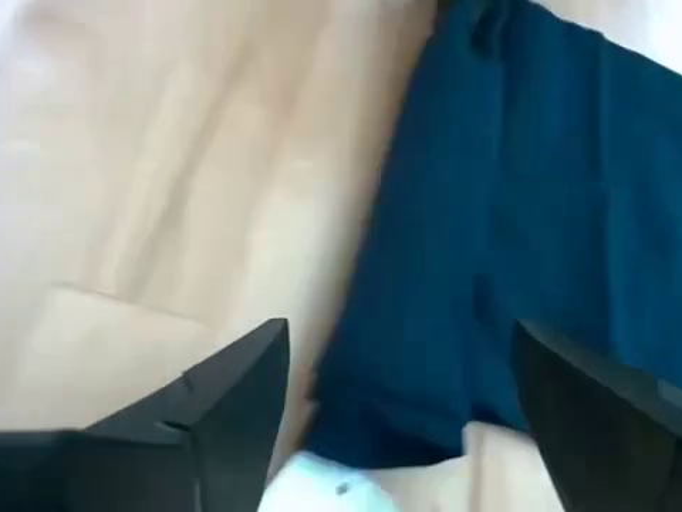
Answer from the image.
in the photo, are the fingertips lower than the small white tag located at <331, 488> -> No.
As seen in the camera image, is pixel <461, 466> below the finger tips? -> Yes.
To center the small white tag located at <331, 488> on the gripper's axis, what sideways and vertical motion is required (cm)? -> In the tool frame, pointing the fingers straight at the small white tag located at <331, 488> calls for a shift of 2cm left and 5cm down.
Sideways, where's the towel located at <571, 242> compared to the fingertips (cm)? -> Measured left/right from the fingertips, the towel located at <571, 242> sits 8cm right.
